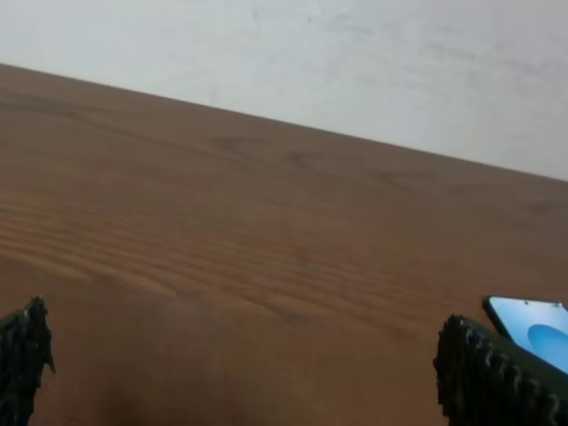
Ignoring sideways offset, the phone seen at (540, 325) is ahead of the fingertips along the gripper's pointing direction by 8 in.
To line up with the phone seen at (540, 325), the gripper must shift right.
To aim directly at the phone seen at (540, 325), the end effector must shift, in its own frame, down.
